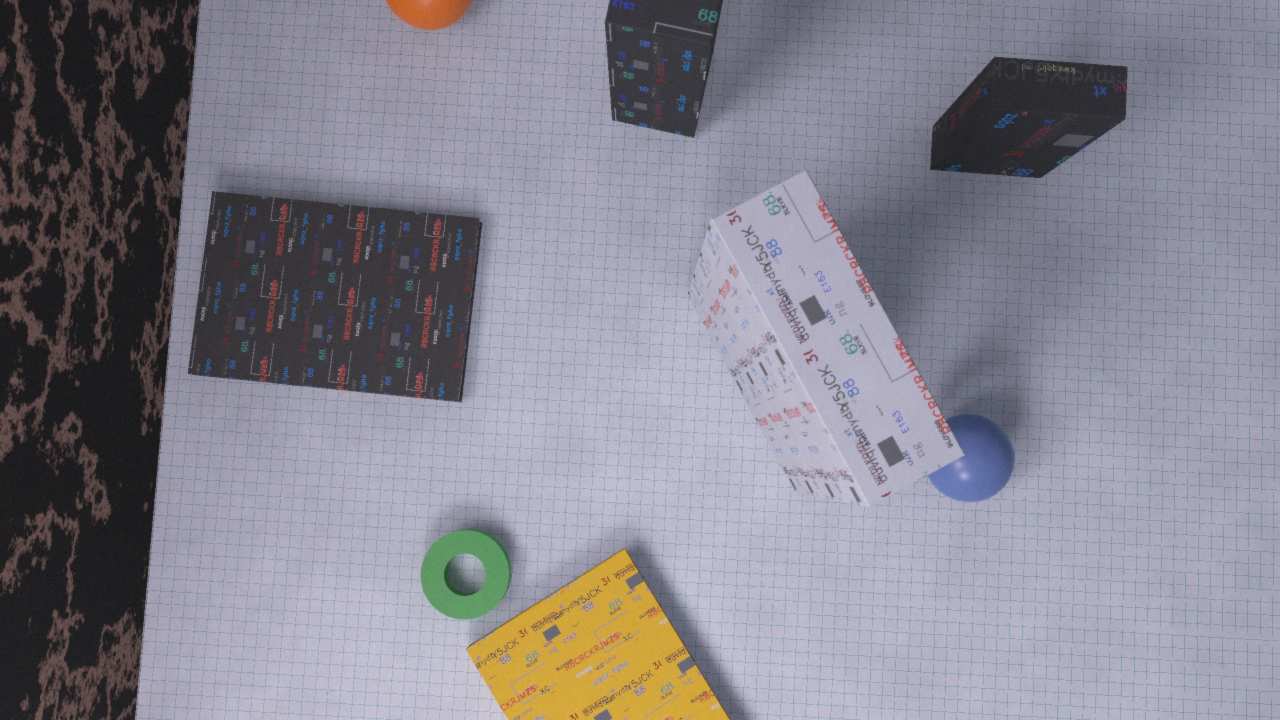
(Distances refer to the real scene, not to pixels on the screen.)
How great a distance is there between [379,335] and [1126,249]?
59.4 cm

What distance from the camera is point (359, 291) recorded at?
90.8cm

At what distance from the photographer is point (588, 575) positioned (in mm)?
886

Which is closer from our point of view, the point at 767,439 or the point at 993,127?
the point at 993,127

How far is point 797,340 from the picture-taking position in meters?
0.625

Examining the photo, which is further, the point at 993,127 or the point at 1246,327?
the point at 1246,327

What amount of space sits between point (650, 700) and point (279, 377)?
1.235ft

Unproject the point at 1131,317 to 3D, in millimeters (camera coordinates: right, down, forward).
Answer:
(390, -34, 925)

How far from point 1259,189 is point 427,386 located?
2.229 feet

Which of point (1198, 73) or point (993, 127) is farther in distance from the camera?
point (1198, 73)

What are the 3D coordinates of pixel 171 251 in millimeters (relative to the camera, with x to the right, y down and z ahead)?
(-518, -120, 1290)

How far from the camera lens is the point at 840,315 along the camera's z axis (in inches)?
24.64

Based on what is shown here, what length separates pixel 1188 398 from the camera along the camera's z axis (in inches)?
36.21

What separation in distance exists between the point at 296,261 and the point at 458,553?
26.0 centimetres

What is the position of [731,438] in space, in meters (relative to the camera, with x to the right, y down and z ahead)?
(0.072, 0.062, 0.916)

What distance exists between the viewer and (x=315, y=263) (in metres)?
0.909

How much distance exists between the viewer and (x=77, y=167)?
1069 mm

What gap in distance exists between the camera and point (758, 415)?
0.881 meters

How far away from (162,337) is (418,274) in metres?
0.511

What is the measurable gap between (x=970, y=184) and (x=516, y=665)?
1.700ft

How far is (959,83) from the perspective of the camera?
941mm
